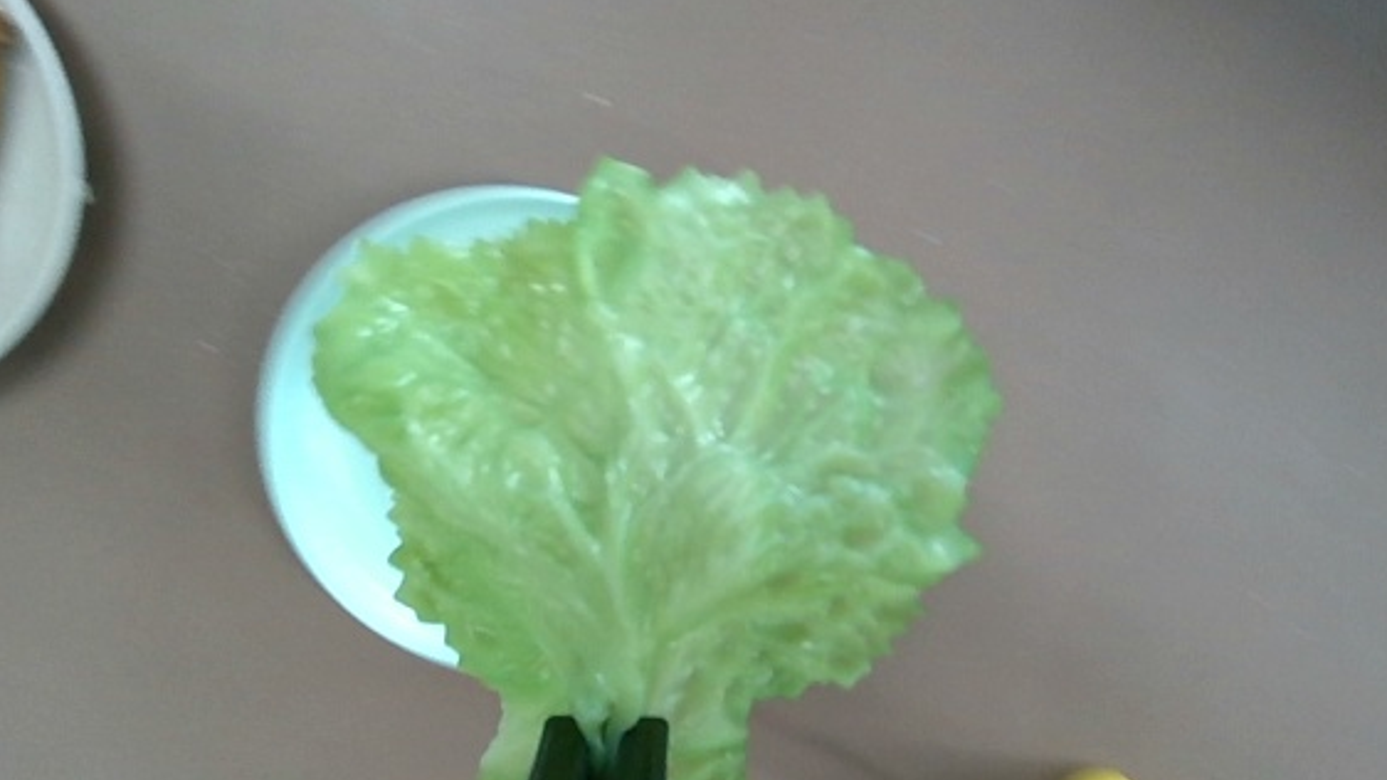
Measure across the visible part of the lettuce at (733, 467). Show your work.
Physical size ≈ 10.4 cm
Opposite edges: (401, 599), (986, 367)
Size in the image = √((986 − 401)² + (599 − 367)²) = 629 px
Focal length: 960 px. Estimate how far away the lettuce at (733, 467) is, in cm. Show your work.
Depth = focal length × physical size / size in the image = 960 × 10.4 / 629 = 15.9 cm
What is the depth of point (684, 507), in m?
0.147
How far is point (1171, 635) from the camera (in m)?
0.454
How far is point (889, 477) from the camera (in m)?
0.153
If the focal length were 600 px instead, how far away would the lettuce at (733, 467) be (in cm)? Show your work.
Depth = focal length × physical size / size in the image = 600 × 10.4 / 629 = 9.9 cm
